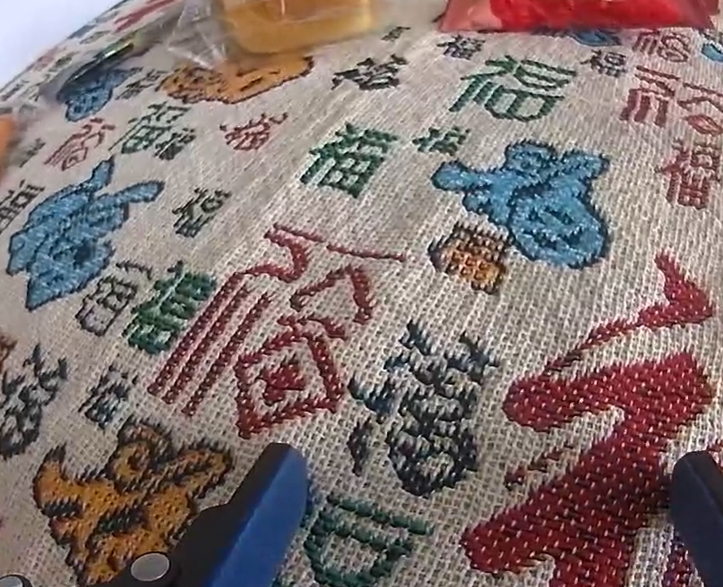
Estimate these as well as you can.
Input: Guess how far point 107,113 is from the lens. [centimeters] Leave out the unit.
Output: 25.8
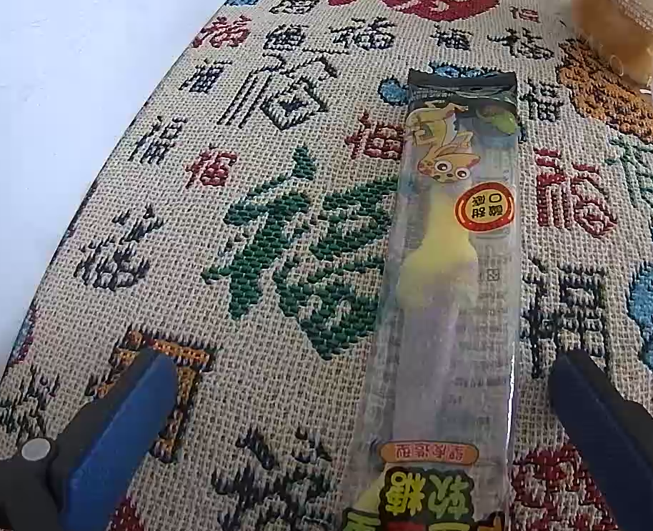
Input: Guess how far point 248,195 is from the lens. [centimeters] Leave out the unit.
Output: 14.3
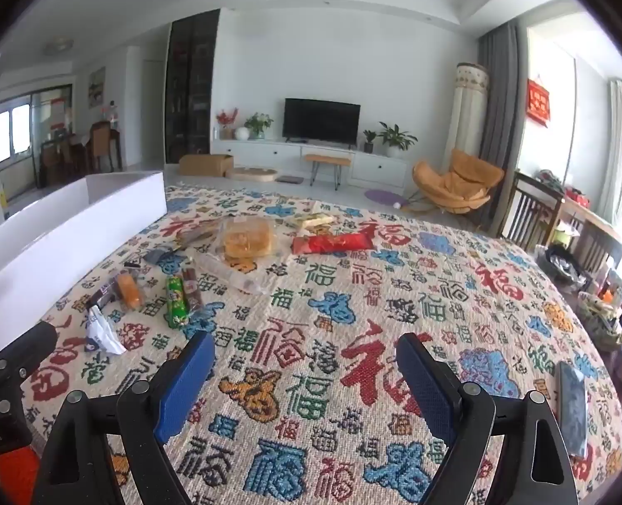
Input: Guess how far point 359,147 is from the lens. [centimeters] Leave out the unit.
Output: 274.6
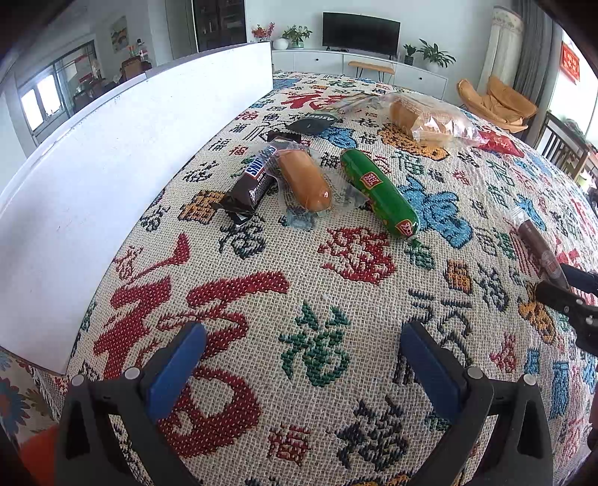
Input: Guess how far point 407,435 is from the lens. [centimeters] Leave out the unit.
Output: 7.7
